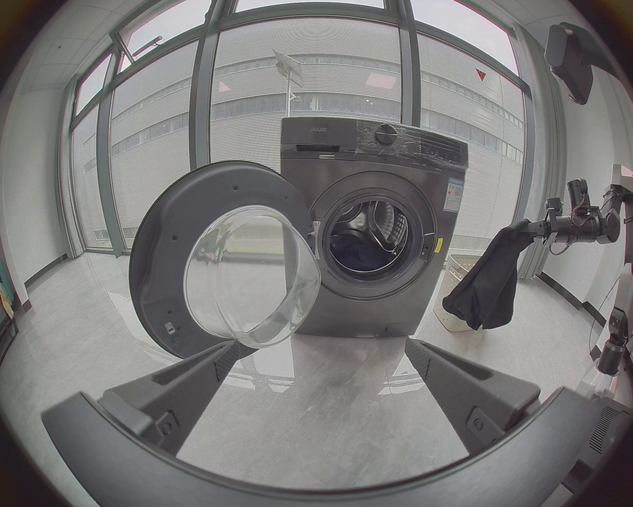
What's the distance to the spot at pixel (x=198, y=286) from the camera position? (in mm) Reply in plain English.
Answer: Seen from the camera, the spot at pixel (x=198, y=286) lies at a depth of 259 millimetres.
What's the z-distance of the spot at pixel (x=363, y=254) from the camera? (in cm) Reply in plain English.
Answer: The spot at pixel (x=363, y=254) is at a depth of 72.7 centimetres.
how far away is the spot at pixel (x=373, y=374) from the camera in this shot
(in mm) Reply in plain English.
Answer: From where the picture was taken, the spot at pixel (x=373, y=374) is about 574 millimetres away.
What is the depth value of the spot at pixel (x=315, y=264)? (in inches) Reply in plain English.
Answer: From the lens, the spot at pixel (x=315, y=264) is about 15.8 inches away.
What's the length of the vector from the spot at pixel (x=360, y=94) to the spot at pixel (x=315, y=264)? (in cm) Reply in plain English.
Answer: Between the spot at pixel (x=360, y=94) and the spot at pixel (x=315, y=264), the distance is 129.1 centimetres.
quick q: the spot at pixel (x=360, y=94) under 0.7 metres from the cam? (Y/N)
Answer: N
